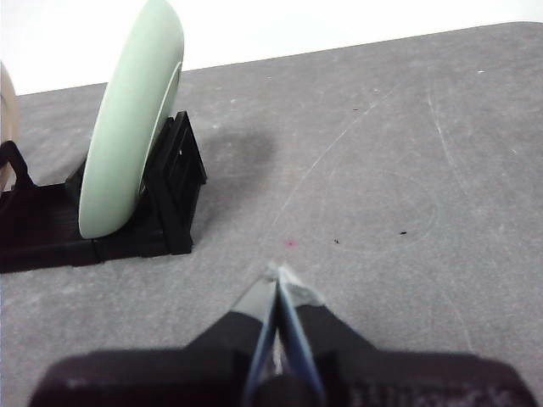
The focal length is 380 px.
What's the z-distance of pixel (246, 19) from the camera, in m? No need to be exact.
~0.69 metres
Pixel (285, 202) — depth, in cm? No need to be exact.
~36 centimetres
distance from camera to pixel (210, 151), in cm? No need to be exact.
~46 centimetres
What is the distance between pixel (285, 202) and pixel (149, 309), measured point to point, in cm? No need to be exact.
~15 centimetres
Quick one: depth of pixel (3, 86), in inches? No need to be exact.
~14 inches
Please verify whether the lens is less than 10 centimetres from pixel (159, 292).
No
